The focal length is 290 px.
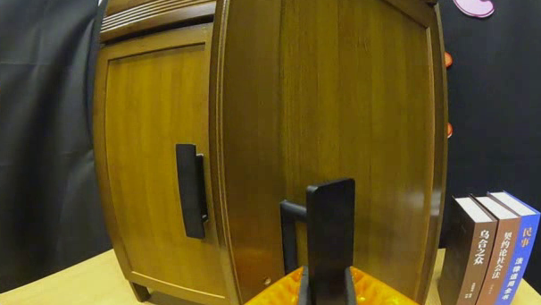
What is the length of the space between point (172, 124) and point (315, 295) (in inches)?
14.10

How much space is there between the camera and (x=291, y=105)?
0.16 metres

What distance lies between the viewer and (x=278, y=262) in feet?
0.53

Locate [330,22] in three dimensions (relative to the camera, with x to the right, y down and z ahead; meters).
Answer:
(0.039, -0.101, 0.175)

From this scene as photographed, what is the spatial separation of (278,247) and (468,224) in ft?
1.34

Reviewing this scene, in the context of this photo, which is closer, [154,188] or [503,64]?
[154,188]

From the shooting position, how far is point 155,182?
1.430ft

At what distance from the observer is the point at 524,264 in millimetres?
317

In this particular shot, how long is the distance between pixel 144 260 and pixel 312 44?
528 mm

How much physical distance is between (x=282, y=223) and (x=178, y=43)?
1.193 feet

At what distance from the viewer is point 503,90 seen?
0.68 m

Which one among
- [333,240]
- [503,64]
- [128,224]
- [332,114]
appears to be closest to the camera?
[333,240]

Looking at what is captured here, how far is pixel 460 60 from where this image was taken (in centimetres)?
72.9

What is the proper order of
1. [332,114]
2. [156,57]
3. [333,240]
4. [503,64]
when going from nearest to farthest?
[333,240], [332,114], [156,57], [503,64]

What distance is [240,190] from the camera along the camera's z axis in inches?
5.72

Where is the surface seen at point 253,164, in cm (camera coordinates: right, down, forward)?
(-0.9, 0.7, 15.0)

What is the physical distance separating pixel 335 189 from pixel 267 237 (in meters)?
0.05

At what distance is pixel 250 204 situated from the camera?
149 mm

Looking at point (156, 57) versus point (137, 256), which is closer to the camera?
point (156, 57)

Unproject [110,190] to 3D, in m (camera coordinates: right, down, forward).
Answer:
(-0.301, 0.081, 0.469)

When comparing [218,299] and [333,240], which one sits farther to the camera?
[218,299]

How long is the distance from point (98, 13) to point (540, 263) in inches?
87.64

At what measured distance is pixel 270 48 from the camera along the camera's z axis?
149mm
